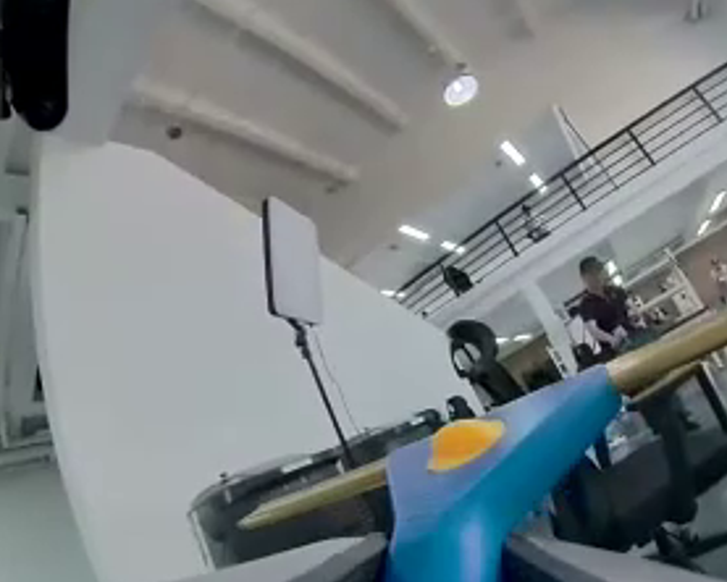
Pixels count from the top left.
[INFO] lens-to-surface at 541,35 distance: 5.79 m
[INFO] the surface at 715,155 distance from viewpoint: 4.30 m
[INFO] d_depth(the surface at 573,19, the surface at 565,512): 4.58 m
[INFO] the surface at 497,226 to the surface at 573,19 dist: 3.81 m
